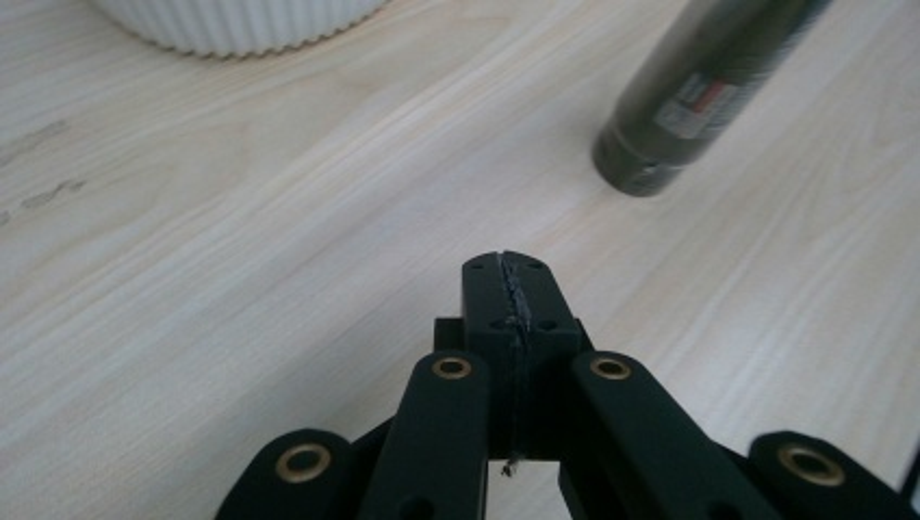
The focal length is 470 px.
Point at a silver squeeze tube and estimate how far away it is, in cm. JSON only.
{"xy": [725, 44], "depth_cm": 13.9}
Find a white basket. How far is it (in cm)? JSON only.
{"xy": [209, 27], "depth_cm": 17.3}
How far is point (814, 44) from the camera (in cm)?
25.8
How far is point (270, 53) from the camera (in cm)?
19.8
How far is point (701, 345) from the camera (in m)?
0.172
